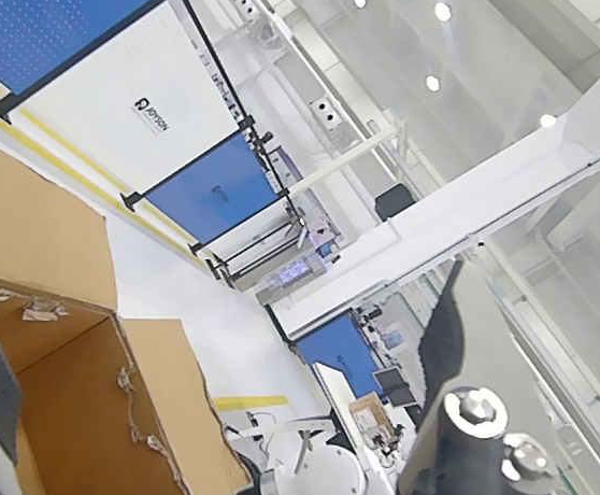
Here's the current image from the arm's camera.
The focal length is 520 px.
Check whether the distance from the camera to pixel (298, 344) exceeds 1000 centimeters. no
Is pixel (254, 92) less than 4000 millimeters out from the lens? no
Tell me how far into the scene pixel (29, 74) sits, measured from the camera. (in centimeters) about 230.6 centimeters
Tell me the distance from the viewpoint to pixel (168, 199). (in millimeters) about 3780 millimeters
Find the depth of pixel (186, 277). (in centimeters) about 416.5 centimeters
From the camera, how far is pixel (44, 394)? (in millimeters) about 510 millimeters
